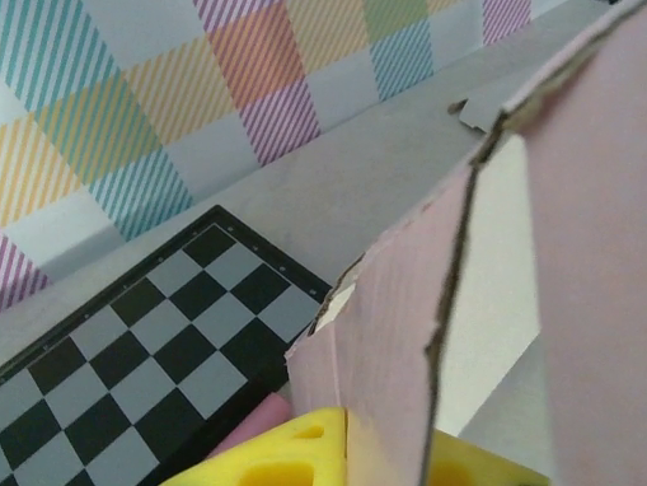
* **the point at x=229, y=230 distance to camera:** 48 centimeters
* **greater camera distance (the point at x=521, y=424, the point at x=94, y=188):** The point at x=94, y=188
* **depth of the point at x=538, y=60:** 63 centimeters
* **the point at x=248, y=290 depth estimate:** 43 centimeters
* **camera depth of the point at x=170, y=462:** 34 centimeters
